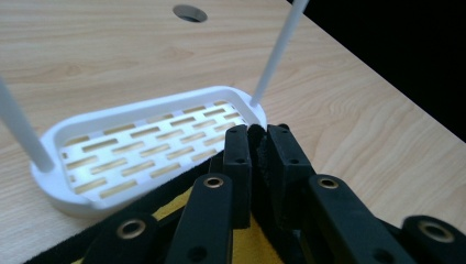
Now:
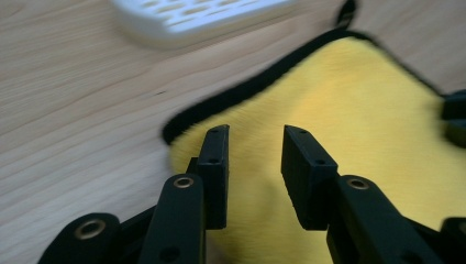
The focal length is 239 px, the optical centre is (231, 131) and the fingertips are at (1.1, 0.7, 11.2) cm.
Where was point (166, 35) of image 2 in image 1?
[94, 211]
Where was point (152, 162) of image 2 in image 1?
out of view
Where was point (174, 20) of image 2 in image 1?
[109, 185]
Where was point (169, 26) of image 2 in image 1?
[99, 203]
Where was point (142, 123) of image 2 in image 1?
out of view
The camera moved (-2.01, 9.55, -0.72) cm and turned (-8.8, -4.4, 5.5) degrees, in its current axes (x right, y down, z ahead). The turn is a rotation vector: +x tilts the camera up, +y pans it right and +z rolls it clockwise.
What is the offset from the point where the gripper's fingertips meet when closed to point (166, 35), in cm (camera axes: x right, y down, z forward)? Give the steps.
Same point in image 1: (94, 211)
Lens distortion: small
With the camera's turn undone = (94, 211) rotated by (8.8, 4.4, -5.5) degrees = (128, 180)
Parallax in y = 180 - 35 = 145 px
Pixels from centre = 180 - 131 = 49 px
Depth = (focal length * move down - pixels from centre * move ahead) / parallax = (239 * 9.55 - 49 * (-0.72)) / 145 = (2282.45 - (-35.28)) / 145 = 2317.73 / 145 = 16.0 cm
Right of the camera = (x - centre x) * depth / focal length = (166 - 231) * 16.0 / 239 = -4.4 cm
Down from the camera = (y - centre y) * depth / focal length = (35 - 131) * 16.0 / 239 = -6.4 cm
From the fingertips = (right, down, depth) - fingertips = (-4.4, -6.4, 16.0) - (1.1, 0.7, 11.2) = (-5.5, -7.1, 4.8) cm
Between the fingers? no
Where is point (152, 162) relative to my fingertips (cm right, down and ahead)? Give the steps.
Same point in image 1: out of view, so can't triangulate
Depth ≈ 12.4 cm
Right of the camera = (x - centre x) * depth / focal length = (152 - 231) * 12.4 / 239 = -4.1 cm
Down from the camera = (y - centre y) * depth / focal length = (162 - 131) * 12.4 / 239 = 1.6 cm
From the fingertips = (right, down, depth) - fingertips = (-4.1, 1.6, 12.4) - (1.1, 0.7, 11.2) = (-5.2, 0.9, 1.2) cm
Between the fingers? no
